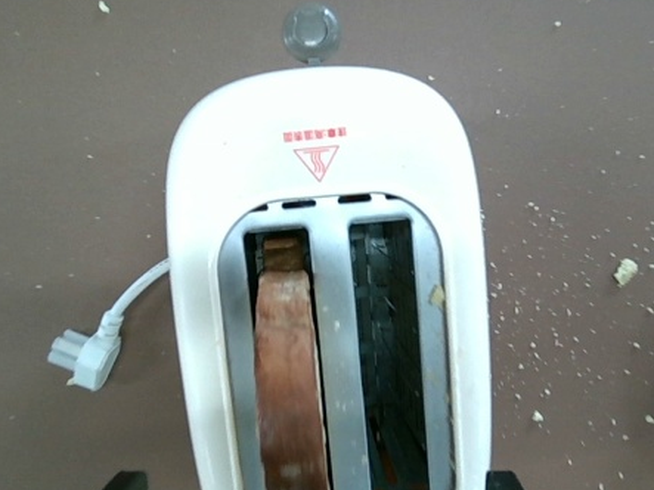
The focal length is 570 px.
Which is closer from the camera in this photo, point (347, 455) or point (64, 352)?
point (347, 455)

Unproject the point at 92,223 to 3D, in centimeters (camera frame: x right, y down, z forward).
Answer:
(-15.1, -1.4, 37.6)

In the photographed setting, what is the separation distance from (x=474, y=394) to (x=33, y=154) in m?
0.31

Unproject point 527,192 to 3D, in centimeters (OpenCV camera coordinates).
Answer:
(13.9, -3.6, 39.0)

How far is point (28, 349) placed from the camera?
0.38m

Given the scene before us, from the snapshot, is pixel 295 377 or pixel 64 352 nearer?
pixel 295 377

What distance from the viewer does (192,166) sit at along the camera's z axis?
218mm

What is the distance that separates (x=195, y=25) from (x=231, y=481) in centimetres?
27.4

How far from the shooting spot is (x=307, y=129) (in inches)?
8.59

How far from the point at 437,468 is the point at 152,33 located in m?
0.30

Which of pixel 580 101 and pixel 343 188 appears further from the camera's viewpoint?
pixel 580 101

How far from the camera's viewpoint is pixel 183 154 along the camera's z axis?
0.22 metres

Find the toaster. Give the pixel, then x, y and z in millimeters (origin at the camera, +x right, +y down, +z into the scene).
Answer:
[321,145], at (-2, -38, 219)

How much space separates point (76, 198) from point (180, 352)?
0.19 meters

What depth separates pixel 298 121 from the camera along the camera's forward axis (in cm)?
21.8

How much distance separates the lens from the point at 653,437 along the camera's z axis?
412 mm

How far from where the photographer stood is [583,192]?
0.39 meters

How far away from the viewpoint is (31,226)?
374 mm
